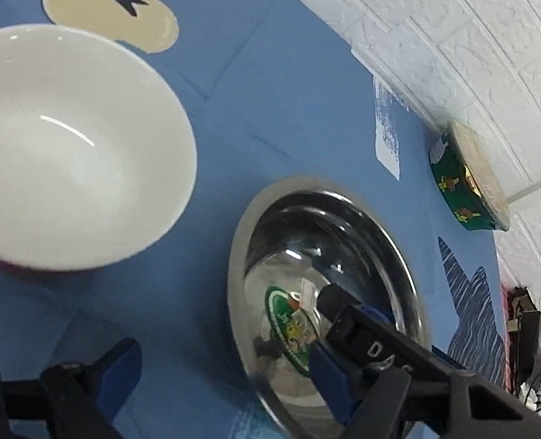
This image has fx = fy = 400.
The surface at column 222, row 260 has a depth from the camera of 21.0 centimetres.
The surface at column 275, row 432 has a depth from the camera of 18.3 centimetres.
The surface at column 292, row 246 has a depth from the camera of 22.5 centimetres.
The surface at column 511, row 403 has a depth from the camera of 7.2 centimetres.
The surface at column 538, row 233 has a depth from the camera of 62.9 centimetres.
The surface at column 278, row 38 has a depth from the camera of 37.4 centimetres.
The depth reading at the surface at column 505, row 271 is 72.0 centimetres.
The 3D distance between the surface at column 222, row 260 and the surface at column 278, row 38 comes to 26.6 centimetres.
